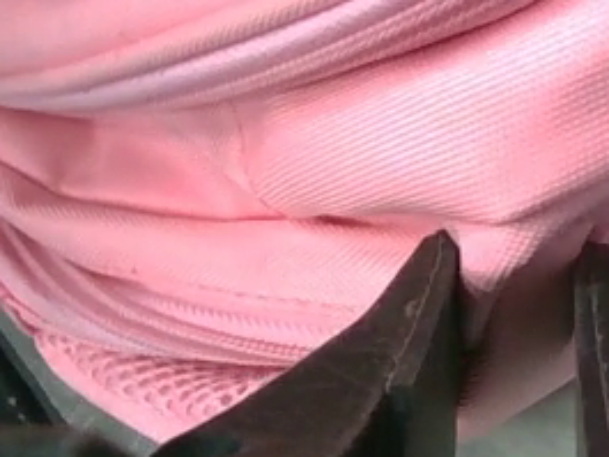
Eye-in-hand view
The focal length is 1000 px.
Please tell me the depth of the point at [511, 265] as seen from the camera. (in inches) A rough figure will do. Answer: Close to 5in.
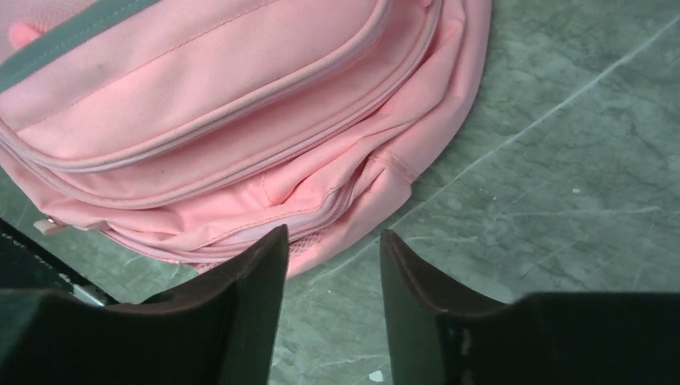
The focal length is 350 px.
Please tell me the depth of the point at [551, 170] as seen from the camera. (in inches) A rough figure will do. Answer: Close to 9in.
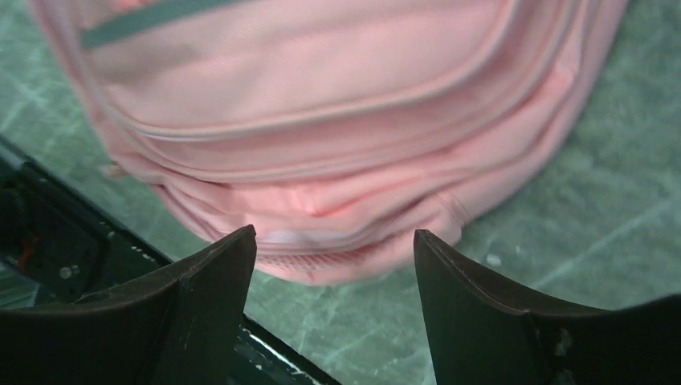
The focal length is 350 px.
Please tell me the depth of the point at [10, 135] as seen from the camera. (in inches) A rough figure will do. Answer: Close to 12in.
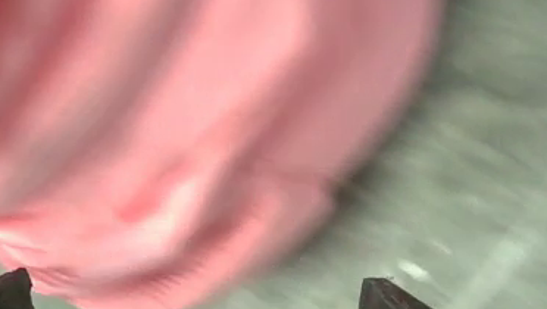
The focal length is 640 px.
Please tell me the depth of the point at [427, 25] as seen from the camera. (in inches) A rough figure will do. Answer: Close to 10in.
